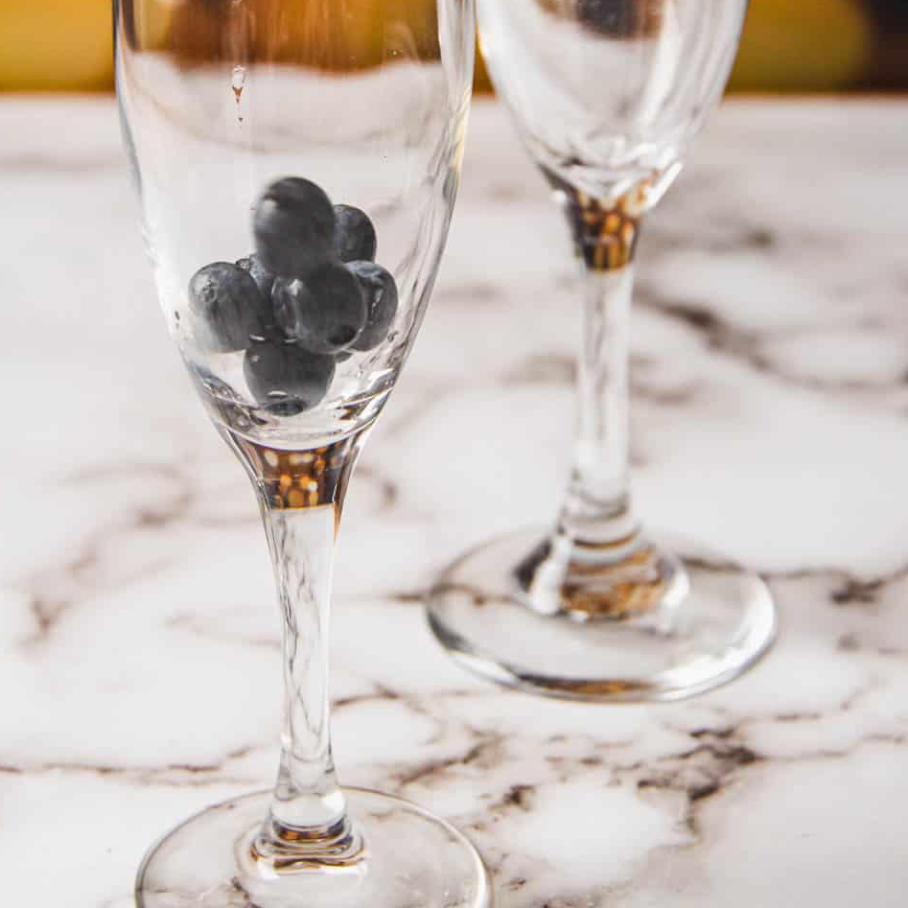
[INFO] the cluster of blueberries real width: 3 cm
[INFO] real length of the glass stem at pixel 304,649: 7 cm
